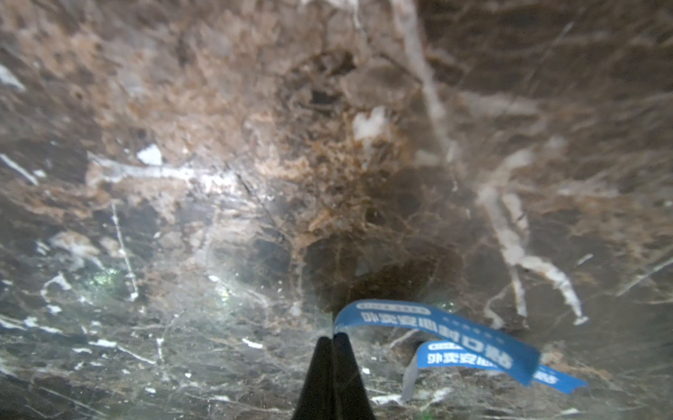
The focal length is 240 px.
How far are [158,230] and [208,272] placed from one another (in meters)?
0.022

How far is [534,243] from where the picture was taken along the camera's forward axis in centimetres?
8.1

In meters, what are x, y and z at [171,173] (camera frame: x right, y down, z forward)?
(-0.049, -0.010, 0.070)

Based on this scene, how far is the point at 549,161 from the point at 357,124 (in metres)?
0.054

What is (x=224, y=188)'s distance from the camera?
0.237 feet

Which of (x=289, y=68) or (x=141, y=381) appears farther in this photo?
(x=141, y=381)

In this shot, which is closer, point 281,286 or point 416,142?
point 416,142

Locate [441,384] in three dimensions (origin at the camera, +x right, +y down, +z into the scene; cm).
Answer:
(5.5, 8.5, 12.6)

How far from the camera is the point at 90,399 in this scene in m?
0.144

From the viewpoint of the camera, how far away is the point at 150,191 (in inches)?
2.87

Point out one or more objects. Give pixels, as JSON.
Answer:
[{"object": "blue label", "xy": [456, 332]}]

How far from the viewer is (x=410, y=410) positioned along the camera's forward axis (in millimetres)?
142

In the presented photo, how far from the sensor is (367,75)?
5.7cm

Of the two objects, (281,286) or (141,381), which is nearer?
(281,286)

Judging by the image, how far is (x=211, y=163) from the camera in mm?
68

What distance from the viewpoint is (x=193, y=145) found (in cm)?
6.6

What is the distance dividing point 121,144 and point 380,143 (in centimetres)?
7.2

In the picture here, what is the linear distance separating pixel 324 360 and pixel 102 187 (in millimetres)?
86
